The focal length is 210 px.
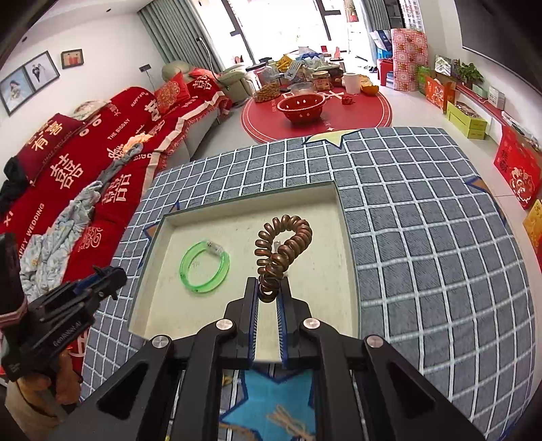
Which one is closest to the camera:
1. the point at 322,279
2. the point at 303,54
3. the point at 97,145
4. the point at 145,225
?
the point at 322,279

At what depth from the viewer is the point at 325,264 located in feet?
0.761

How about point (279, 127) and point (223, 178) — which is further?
point (279, 127)

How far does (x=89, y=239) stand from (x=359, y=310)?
106.7 cm

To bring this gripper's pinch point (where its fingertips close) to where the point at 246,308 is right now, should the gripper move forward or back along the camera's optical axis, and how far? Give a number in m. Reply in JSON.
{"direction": "back", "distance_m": 0.041}

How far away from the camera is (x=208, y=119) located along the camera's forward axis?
171.5 cm

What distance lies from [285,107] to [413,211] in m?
0.662

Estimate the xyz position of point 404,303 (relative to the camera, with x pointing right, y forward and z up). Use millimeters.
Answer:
(146, 174, -75)

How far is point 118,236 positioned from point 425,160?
110.3 centimetres

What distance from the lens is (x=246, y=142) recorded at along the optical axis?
1.575 metres

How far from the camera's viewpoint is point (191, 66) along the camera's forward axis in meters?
2.109

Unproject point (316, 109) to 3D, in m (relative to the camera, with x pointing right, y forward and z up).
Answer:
(0.175, 0.610, 0.417)

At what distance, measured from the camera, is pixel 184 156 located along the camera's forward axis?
135.0 centimetres

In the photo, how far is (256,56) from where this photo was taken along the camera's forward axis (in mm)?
3270

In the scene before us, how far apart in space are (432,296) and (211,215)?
326mm

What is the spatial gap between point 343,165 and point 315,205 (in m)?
0.102

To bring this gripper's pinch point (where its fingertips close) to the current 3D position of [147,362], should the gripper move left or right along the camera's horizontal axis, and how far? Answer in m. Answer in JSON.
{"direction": "left", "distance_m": 0.039}

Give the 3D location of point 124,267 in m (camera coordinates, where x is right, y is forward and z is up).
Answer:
(-0.290, 0.356, -0.073)

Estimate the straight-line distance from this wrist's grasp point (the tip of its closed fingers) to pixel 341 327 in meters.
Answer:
0.112

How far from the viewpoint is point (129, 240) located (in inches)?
15.79

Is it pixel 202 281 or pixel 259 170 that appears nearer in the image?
pixel 202 281

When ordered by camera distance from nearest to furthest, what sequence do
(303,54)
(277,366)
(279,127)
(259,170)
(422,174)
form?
(277,366) < (422,174) < (259,170) < (279,127) < (303,54)

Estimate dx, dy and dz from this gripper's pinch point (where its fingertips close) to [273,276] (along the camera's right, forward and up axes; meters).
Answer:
(0.004, -0.013, 0.011)

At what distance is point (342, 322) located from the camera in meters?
0.188

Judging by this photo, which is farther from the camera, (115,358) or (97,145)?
(97,145)

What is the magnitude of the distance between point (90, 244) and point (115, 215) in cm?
19.3

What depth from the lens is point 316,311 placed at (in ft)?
0.668
